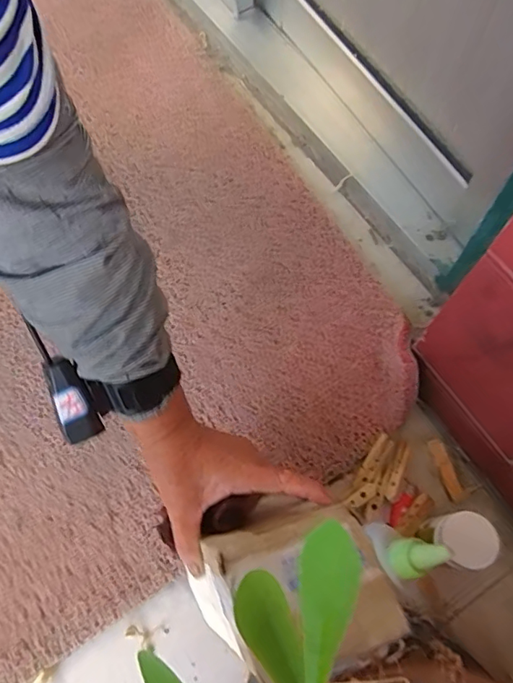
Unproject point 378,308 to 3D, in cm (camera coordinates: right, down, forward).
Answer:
(15.3, -4.1, 63.7)

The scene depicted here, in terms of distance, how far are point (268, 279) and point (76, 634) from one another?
45.7 centimetres

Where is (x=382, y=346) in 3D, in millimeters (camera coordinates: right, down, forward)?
(154, 7, 621)

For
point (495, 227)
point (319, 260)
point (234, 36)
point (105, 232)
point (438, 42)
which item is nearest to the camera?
point (105, 232)

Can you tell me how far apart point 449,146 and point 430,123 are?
0.040 m

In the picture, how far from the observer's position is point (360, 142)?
740mm

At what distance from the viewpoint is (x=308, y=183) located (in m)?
0.740

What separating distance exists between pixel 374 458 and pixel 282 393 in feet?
0.420

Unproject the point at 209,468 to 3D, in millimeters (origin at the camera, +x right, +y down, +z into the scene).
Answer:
(-39, 107, 430)

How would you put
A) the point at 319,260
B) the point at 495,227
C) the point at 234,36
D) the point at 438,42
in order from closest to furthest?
the point at 495,227 < the point at 438,42 < the point at 319,260 < the point at 234,36

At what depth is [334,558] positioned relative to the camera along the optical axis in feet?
0.625

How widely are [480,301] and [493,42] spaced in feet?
0.887

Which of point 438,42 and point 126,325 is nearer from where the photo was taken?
point 126,325

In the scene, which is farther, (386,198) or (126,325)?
(386,198)

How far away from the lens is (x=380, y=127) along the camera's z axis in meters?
0.695

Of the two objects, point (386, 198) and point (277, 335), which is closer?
point (277, 335)

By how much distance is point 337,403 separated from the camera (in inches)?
23.86

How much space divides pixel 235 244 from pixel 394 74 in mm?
288

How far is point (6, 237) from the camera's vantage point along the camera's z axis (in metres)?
0.318

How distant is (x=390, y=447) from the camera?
57.8 centimetres

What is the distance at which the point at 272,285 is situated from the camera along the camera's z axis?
0.666 metres

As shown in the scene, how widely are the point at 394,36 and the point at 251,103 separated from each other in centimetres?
25.3

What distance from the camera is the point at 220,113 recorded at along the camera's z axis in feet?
2.537
